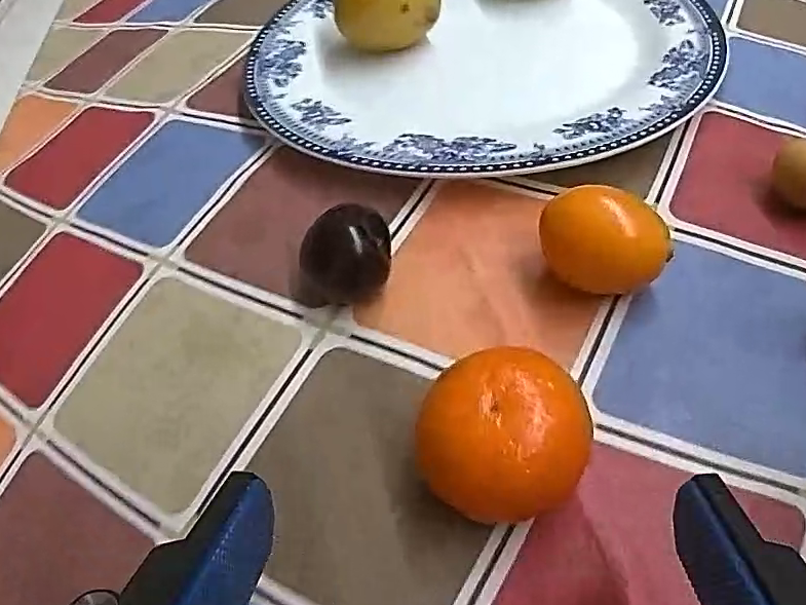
Distance of the small orange at (506,426) from the lens? Answer: 12.7 centimeters
Tell me if the small orange at (506,426) is wider than 8 centimeters. (Y/N) Answer: N
